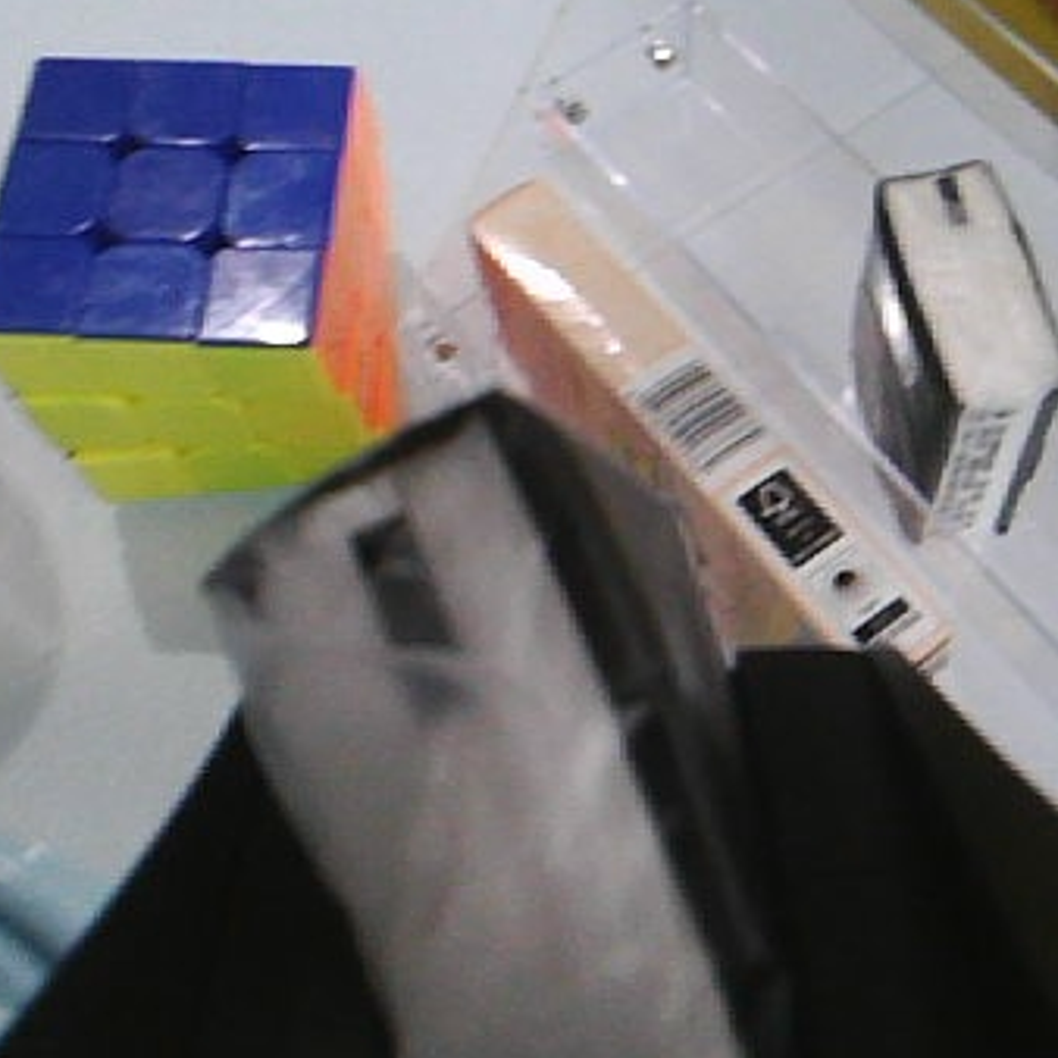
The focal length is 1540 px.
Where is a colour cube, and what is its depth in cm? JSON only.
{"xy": [179, 298], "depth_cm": 38.0}
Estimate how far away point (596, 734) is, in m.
0.083
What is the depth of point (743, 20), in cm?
53.4
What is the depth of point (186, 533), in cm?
45.0
